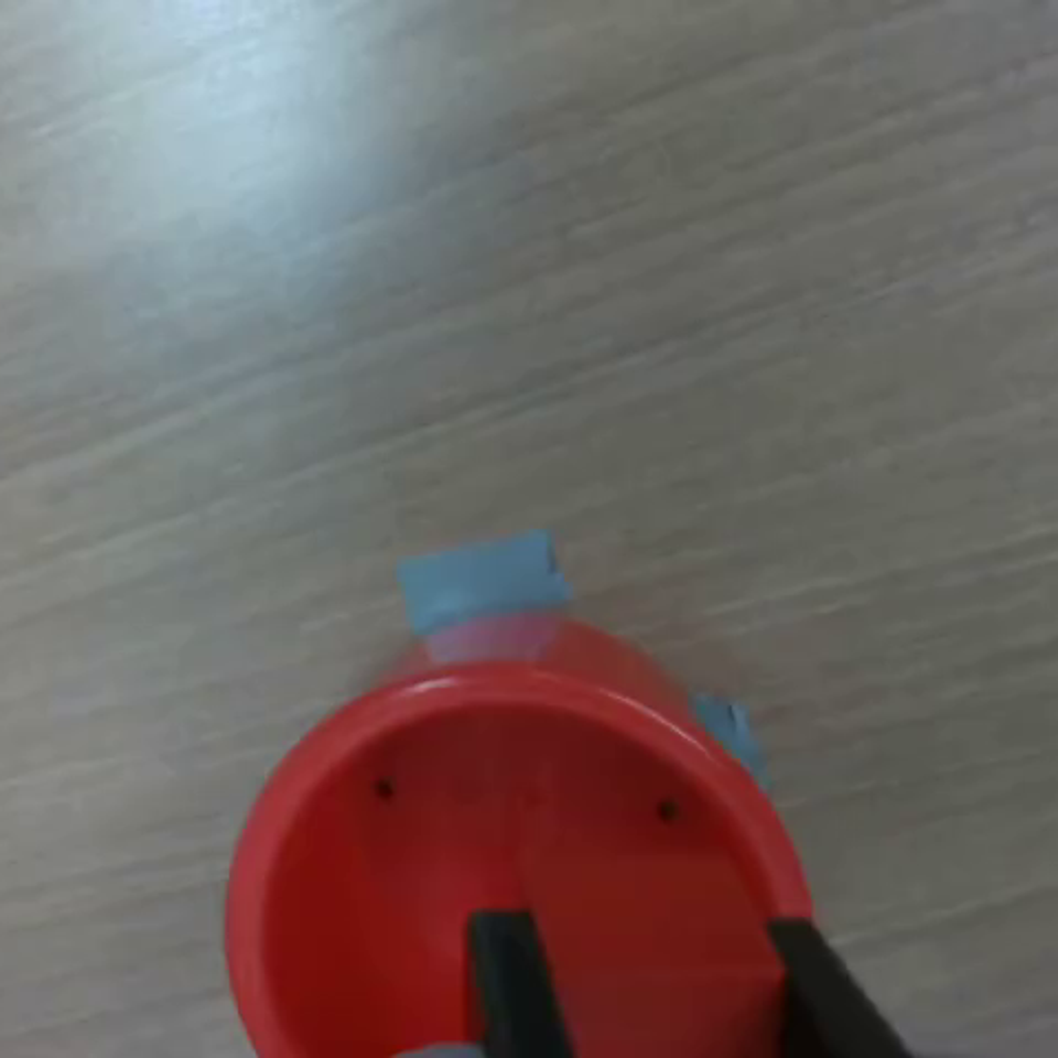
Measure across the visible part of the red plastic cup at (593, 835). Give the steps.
True size ≈ 8.5 cm
Edges: (243, 835), (785, 835)
Apparent size = 785 − 243 = 542 px
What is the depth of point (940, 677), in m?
0.28
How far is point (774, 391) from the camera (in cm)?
26.9
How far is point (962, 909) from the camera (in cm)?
28.3
